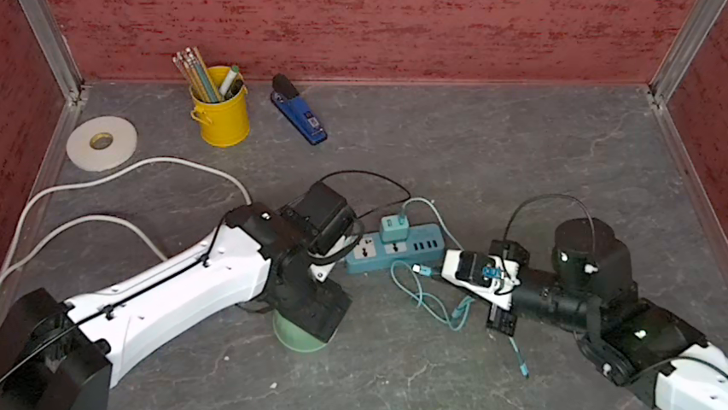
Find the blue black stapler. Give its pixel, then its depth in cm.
(283, 94), 117.6 cm
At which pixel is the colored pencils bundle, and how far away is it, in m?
(189, 60), 1.023 m
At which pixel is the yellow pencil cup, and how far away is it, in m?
(224, 121), 1.077 m
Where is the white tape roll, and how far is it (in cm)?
(96, 143), 113.1 cm
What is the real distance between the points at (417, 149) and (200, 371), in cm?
52.7
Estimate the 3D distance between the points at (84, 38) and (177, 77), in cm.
26.9
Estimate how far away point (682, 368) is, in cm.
54.8
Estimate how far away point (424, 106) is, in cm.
120.7
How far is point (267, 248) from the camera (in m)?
0.585
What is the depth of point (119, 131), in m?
1.153
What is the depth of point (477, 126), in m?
1.176
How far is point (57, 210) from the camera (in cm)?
105.2
